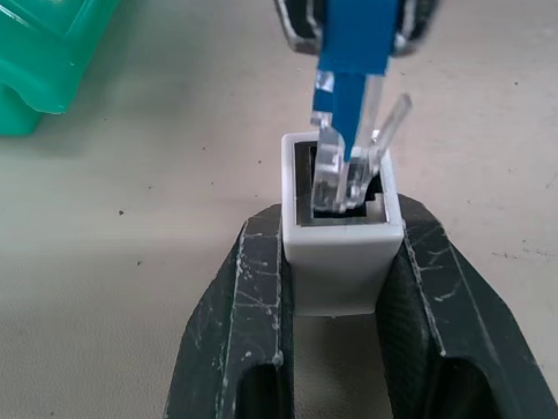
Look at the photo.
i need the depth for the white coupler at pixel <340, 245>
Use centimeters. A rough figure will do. 7 cm
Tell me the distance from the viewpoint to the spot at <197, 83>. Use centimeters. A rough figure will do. 12 cm
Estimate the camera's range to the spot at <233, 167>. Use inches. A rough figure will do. 4 in
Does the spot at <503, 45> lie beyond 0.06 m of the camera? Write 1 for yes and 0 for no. 1
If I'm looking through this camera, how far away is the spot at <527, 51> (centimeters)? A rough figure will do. 12 cm
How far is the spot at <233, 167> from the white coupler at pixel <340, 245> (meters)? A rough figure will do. 0.04 m
